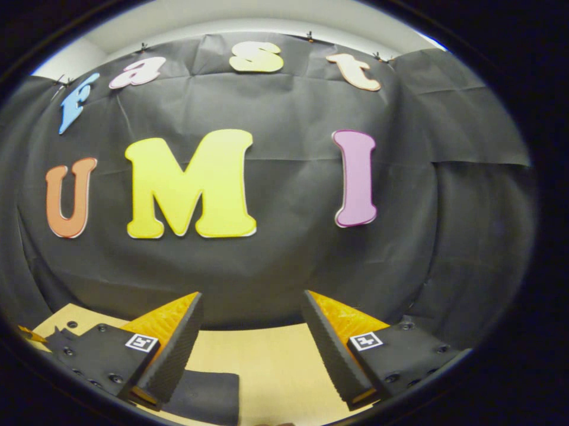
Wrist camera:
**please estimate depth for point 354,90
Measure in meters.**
0.551 meters, roughly.

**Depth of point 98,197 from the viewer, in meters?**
Looks like 0.346 meters.

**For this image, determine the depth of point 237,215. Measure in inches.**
Somewhere near 17.7 inches.

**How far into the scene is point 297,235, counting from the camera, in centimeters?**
Roughly 48.7 centimeters from the viewpoint.

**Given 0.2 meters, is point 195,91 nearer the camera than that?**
No.

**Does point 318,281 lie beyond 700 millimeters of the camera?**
No.

